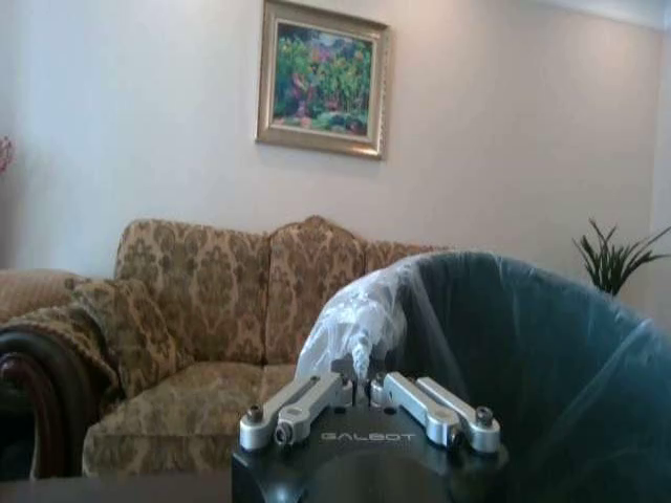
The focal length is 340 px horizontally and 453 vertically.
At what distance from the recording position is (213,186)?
206.4 centimetres

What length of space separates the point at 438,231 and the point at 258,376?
1.40 m

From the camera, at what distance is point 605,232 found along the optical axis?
257.1 cm

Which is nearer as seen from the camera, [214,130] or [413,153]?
[214,130]

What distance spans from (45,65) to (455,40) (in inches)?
98.56

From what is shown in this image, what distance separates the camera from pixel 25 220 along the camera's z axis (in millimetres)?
1877

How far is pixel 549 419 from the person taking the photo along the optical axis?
25.5cm

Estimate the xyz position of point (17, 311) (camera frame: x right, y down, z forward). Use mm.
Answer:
(-1292, 176, 1368)

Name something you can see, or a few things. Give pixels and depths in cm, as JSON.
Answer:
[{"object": "painting", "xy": [320, 80], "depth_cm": 216.1}, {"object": "trash bin", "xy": [524, 357], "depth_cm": 26.3}]

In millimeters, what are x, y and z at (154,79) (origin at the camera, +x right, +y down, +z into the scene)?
(-1080, -773, 2001)

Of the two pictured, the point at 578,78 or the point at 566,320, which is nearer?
the point at 566,320

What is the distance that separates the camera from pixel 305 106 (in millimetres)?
2153

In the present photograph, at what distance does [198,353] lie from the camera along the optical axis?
1.68m

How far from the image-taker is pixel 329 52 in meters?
2.16

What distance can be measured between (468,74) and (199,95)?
1781mm

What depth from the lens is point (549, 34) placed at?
8.135 feet

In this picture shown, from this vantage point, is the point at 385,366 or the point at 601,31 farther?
the point at 601,31

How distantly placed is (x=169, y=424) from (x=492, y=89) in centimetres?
245.5
